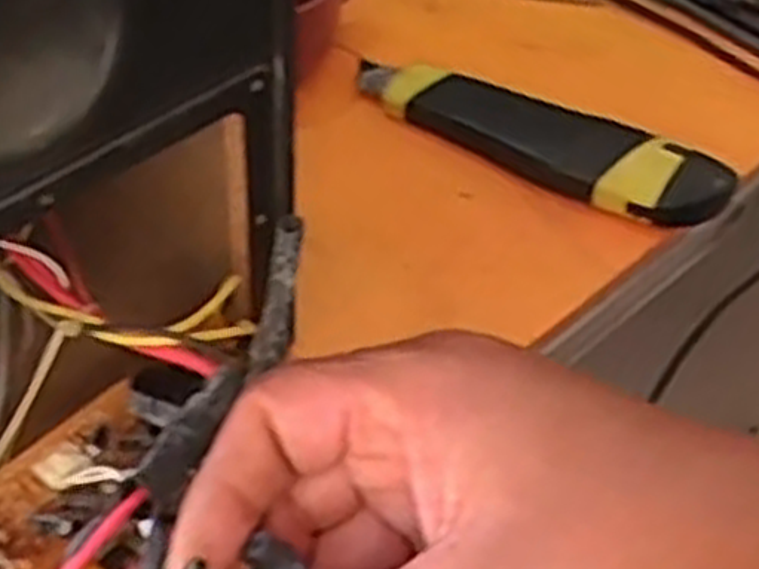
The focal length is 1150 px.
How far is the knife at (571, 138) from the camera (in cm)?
47.7
